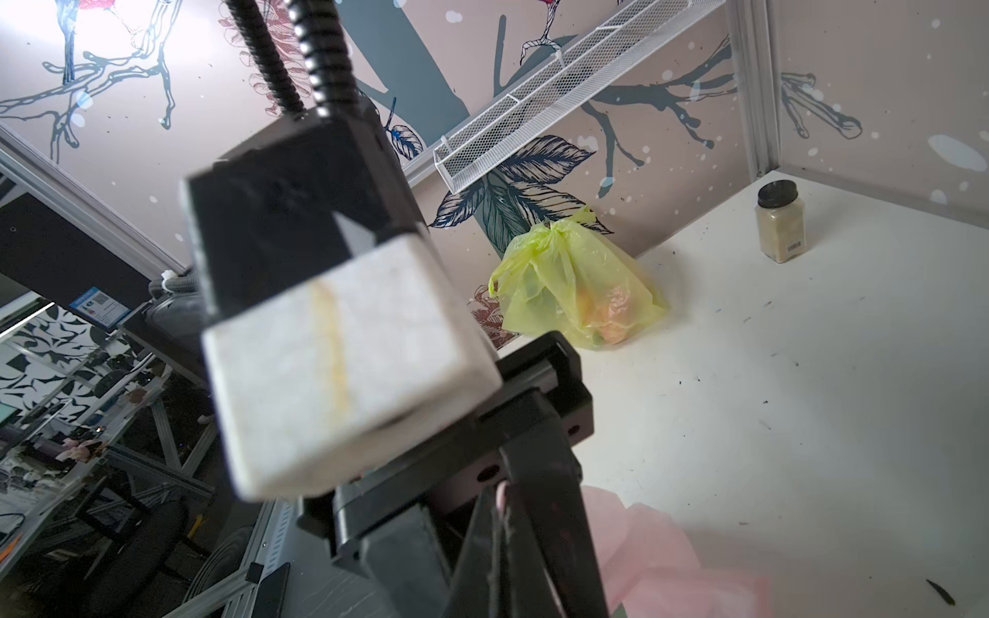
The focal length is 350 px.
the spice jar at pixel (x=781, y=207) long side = 109mm
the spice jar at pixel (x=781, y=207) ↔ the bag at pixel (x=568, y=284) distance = 297mm
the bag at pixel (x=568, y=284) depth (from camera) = 554mm
